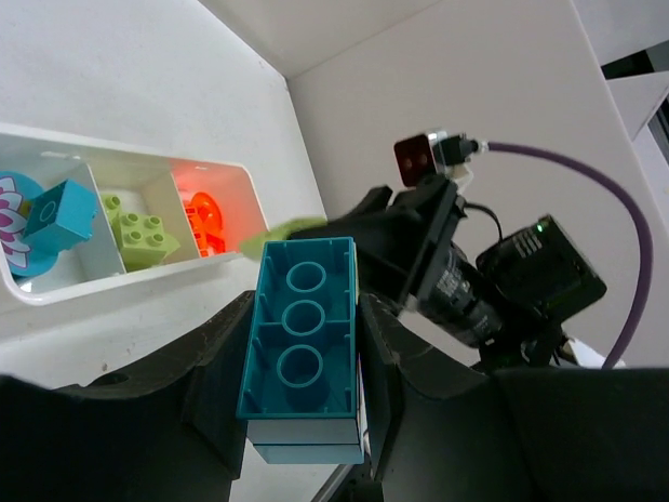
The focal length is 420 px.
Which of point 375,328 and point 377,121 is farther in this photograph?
point 377,121

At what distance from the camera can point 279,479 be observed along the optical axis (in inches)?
17.03

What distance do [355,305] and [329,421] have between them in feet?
0.119

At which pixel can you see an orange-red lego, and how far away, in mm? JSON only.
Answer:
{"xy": [205, 222], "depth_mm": 426}

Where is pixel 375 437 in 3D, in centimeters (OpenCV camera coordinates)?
(0.9, 4.3, 9.7)

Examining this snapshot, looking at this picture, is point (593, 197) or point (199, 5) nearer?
point (199, 5)

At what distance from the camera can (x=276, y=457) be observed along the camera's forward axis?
0.124 meters

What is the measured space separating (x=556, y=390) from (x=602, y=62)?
1.506 meters

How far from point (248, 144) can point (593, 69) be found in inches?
24.02

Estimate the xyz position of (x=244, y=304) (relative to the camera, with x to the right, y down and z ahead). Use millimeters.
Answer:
(-27, 16, 127)

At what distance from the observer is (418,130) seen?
0.832 m

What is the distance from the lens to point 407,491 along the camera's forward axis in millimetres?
72

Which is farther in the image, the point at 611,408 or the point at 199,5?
the point at 199,5

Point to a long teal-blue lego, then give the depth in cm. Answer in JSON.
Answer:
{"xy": [303, 357], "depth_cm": 11.9}

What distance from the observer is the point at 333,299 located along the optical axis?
143 mm

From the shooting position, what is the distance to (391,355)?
89 millimetres

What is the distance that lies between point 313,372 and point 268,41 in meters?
0.810

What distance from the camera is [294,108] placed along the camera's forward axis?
3.057ft

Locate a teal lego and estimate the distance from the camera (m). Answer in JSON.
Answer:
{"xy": [59, 211], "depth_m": 0.225}

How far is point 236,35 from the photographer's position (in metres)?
0.720

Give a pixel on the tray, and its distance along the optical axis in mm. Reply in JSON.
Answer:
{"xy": [49, 294], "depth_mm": 211}
